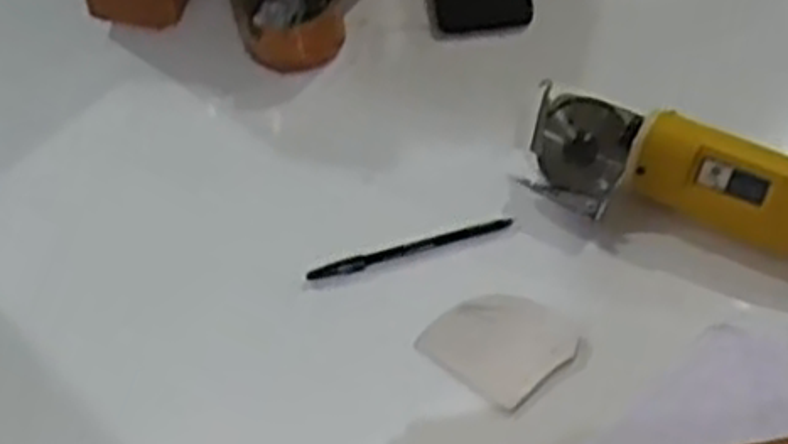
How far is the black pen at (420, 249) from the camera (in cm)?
77.4
